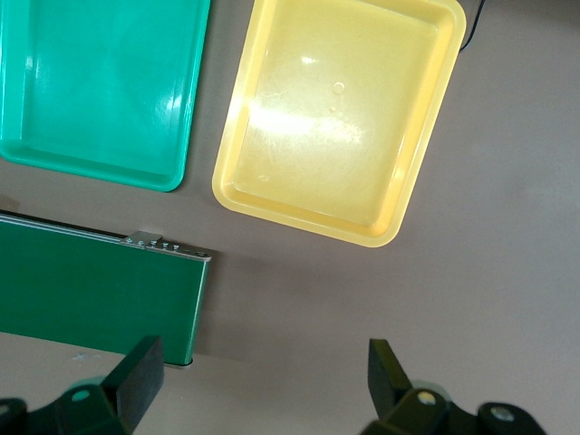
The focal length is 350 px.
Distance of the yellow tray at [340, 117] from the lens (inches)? It's about 19.0 in away.
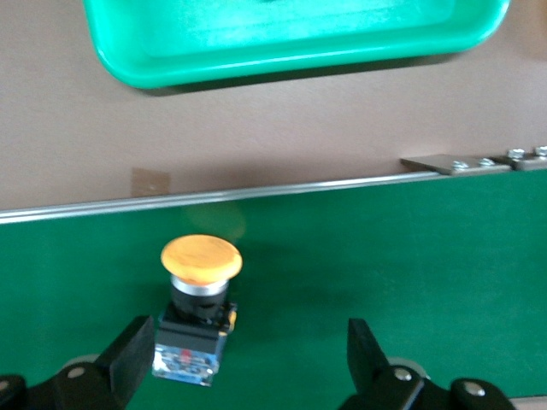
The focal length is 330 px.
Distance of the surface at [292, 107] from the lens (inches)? It's about 9.2 in away.
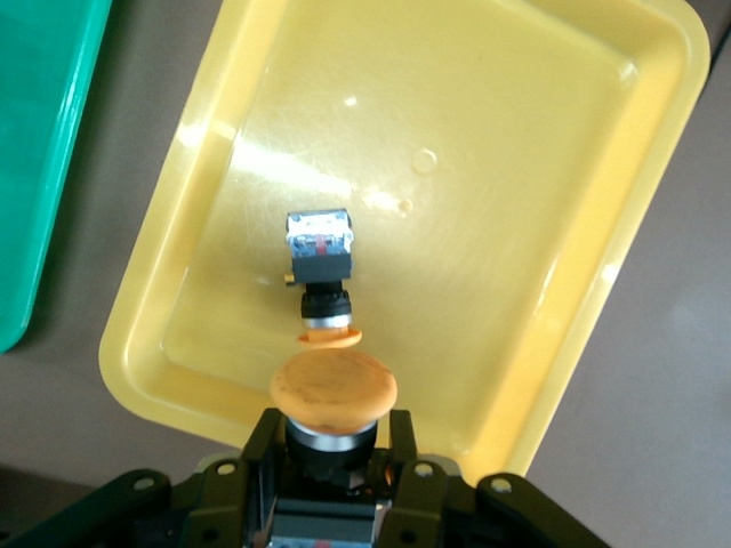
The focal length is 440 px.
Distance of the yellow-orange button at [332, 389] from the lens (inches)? It's about 5.3 in away.
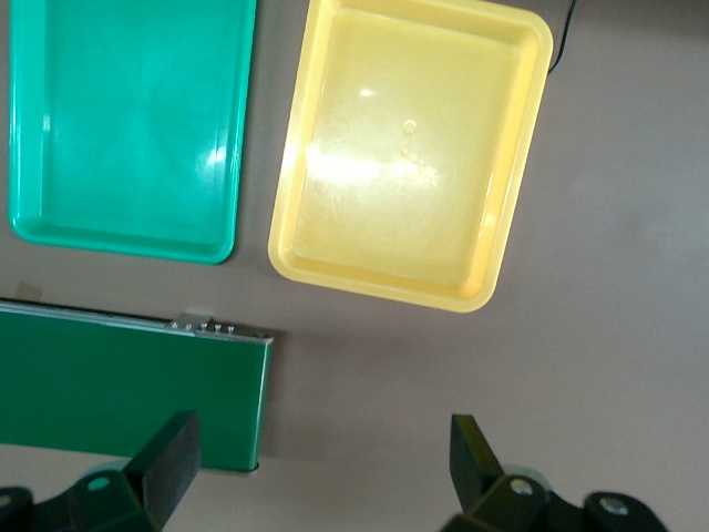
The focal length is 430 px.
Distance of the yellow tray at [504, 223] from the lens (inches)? It's about 19.1 in away.
